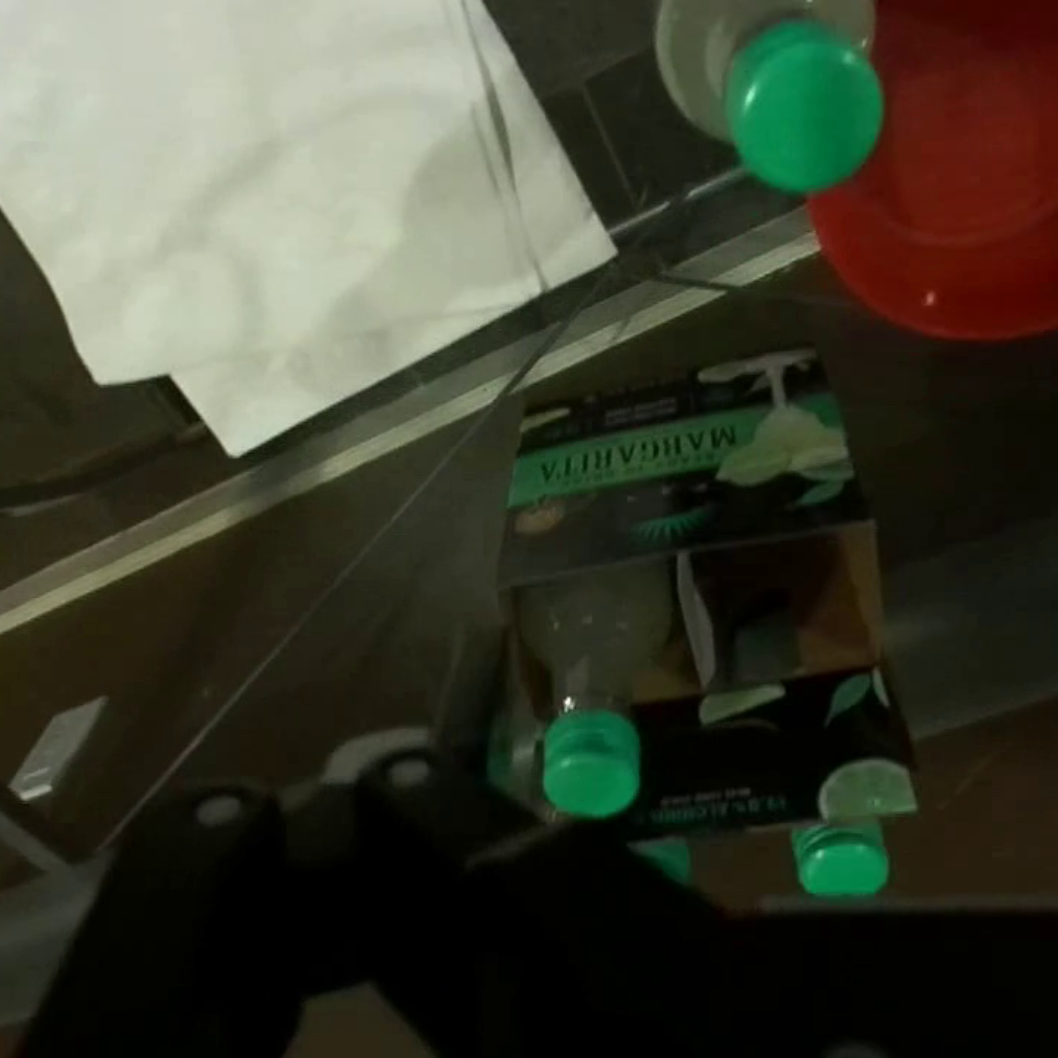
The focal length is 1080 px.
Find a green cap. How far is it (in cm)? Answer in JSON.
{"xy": [804, 108], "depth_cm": 17.8}
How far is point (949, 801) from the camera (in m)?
0.50
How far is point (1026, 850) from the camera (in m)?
0.47
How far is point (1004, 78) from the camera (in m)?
0.33
